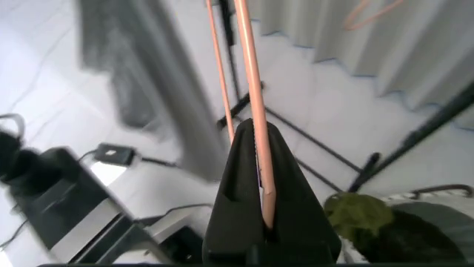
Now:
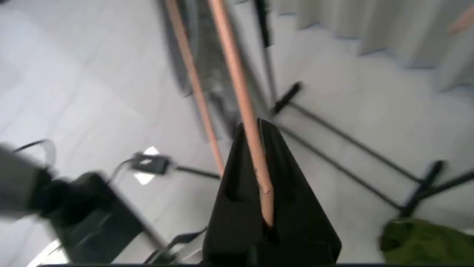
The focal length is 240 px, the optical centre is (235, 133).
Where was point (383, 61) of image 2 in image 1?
[334, 68]
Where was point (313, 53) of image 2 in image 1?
[275, 57]
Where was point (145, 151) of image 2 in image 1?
[110, 142]
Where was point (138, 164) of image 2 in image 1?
[103, 154]
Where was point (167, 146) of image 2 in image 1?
[132, 139]
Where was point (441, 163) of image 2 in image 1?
[377, 156]
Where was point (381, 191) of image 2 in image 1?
[328, 180]
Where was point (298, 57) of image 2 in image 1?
[261, 60]
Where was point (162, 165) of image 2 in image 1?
[127, 156]
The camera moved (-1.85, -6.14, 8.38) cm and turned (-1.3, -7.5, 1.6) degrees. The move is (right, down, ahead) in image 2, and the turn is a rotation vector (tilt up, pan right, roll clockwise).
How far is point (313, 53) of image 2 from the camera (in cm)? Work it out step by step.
Match in image 1: (275, 57)
Lens distortion: small
Without the rotation = (275, 57) rotated by (1.3, 7.5, -1.6) degrees = (306, 47)
Parallax in x = 306 − 313 = -7 px, too small to triangulate
Depth by eye ≈ 137.9 cm
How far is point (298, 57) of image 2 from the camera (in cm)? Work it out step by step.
Match in image 1: (261, 60)
Lens distortion: small
Without the rotation = (261, 60) rotated by (1.3, 7.5, -1.6) degrees = (292, 51)
Parallax in x = 292 − 298 = -6 px, too small to triangulate
Depth by eye ≈ 139.4 cm
